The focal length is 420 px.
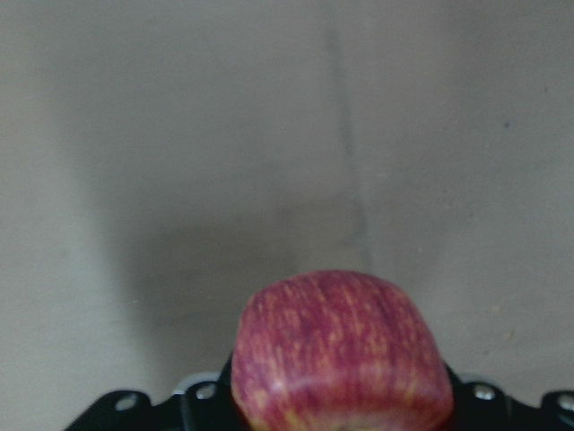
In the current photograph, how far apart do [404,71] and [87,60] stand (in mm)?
127

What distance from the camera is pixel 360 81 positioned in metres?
0.17

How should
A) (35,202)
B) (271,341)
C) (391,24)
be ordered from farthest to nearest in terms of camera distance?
(35,202) > (391,24) > (271,341)

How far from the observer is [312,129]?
171mm

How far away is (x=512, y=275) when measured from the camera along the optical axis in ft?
0.60

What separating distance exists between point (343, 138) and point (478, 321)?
0.10 meters

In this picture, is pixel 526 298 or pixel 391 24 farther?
pixel 526 298

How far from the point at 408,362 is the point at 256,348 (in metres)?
0.04

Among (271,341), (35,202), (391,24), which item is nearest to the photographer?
(271,341)

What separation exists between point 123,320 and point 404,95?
159 millimetres

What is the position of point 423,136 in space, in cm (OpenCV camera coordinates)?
(5.2, -3.2, 17.1)

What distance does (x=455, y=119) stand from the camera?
0.17 meters

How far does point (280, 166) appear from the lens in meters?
0.17

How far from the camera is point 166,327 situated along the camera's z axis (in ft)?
0.64

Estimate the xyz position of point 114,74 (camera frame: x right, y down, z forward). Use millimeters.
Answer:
(-73, -57, 169)

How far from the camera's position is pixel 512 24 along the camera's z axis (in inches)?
6.28

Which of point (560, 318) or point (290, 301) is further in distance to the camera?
point (560, 318)

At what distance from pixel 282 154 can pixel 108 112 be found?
0.243 ft

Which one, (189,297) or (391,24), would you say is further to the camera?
(189,297)

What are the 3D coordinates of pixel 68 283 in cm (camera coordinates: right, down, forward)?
(-10.4, 3.1, 19.2)

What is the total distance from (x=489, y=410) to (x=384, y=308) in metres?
0.04

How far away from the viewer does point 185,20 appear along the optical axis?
0.16 m

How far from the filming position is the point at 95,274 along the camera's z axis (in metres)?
0.19
